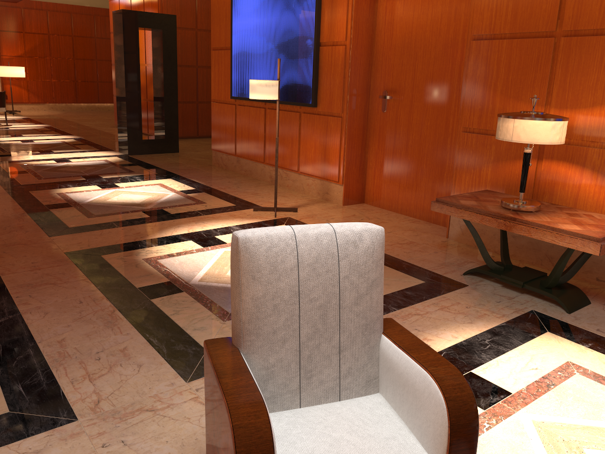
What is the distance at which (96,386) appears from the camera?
250cm

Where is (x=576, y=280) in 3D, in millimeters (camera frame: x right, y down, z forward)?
(2160, 586, 4120)

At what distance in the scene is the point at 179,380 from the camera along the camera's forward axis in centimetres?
257

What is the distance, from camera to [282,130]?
23.0 feet

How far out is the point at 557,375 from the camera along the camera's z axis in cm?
274

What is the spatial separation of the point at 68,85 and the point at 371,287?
2010cm

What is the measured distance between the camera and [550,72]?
4.10 m

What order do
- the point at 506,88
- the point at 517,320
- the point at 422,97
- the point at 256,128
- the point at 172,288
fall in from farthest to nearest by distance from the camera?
1. the point at 256,128
2. the point at 422,97
3. the point at 506,88
4. the point at 172,288
5. the point at 517,320

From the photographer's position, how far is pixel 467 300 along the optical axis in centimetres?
366

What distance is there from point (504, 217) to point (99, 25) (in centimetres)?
1946

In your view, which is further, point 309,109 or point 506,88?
point 309,109

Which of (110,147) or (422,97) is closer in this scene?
(422,97)

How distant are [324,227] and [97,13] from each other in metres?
20.5

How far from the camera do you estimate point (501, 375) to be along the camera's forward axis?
273 centimetres

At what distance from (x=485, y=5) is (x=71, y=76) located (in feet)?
59.6

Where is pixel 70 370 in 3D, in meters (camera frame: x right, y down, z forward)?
(-1.16, 0.82, 2.62)

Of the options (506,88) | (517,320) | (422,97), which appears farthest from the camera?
(422,97)

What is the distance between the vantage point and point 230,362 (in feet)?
5.39

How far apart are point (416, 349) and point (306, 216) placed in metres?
4.02

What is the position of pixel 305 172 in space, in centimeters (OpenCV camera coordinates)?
(4, -43, 670)

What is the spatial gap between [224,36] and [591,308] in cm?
625

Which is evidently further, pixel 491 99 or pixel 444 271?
pixel 491 99

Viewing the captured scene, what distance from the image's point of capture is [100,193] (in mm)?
6439
